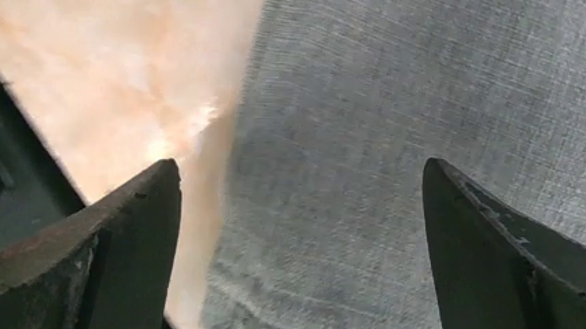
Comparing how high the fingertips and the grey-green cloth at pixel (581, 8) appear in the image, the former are lower.
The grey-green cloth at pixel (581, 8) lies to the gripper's right.
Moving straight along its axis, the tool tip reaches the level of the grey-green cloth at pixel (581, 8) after 33 millimeters.
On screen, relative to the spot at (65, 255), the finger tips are higher.
